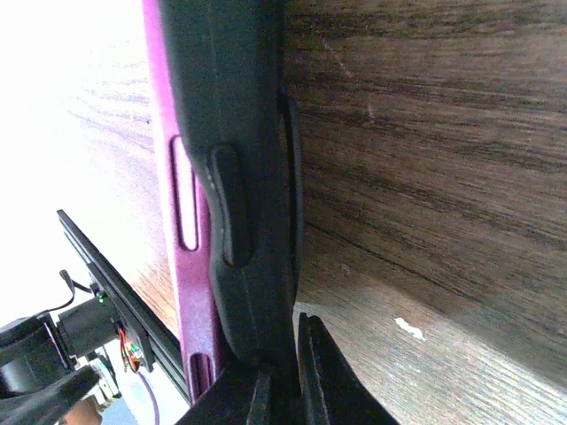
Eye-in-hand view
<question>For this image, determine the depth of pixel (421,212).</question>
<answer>Roughly 86 millimeters</answer>
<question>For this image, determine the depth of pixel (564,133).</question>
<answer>Roughly 60 millimeters</answer>
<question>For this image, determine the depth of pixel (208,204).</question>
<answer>Roughly 48 millimeters</answer>
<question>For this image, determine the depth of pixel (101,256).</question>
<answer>Roughly 471 millimeters</answer>
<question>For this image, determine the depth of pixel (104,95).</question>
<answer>Roughly 229 millimeters</answer>
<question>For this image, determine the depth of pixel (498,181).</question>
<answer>Roughly 70 millimeters</answer>
